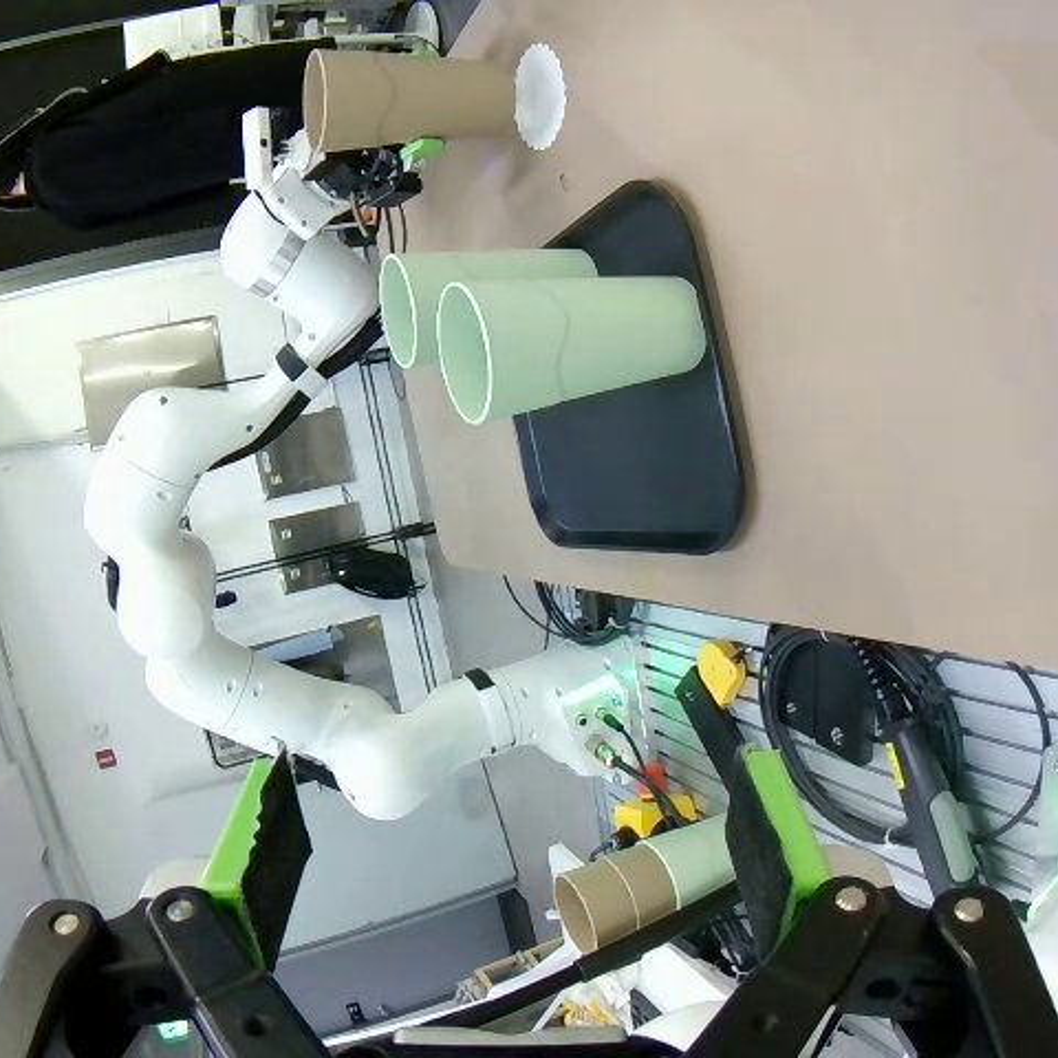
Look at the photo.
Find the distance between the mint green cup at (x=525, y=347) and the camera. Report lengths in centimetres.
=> About 43.8 centimetres.
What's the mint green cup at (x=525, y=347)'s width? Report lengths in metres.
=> About 0.072 metres.
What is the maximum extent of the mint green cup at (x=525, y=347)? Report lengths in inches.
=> About 6.7 inches.
